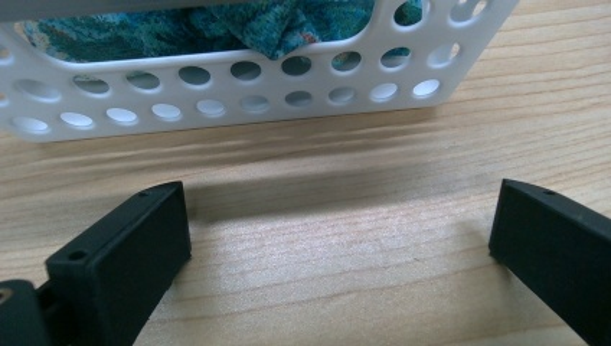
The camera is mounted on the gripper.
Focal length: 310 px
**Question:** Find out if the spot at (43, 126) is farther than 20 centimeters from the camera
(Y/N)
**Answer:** N.

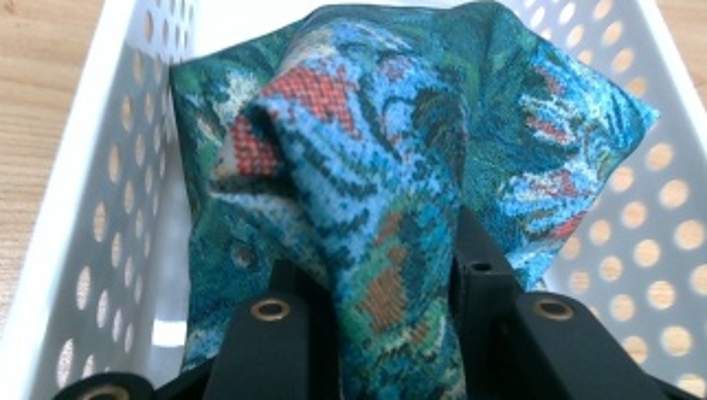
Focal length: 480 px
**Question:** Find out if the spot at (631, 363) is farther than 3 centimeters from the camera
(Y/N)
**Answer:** Y.

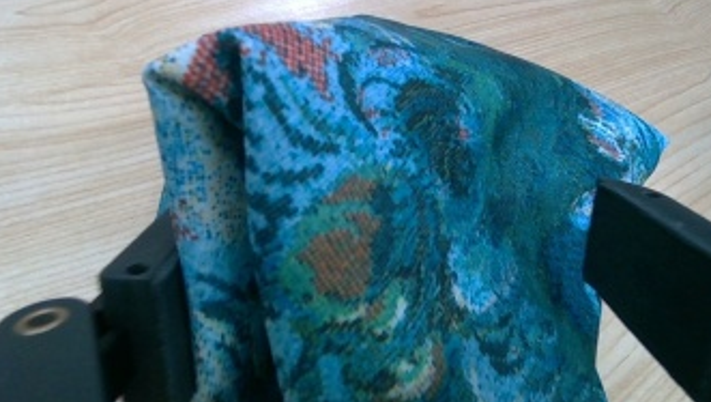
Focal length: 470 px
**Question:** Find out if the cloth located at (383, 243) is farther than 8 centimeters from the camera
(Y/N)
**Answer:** N.

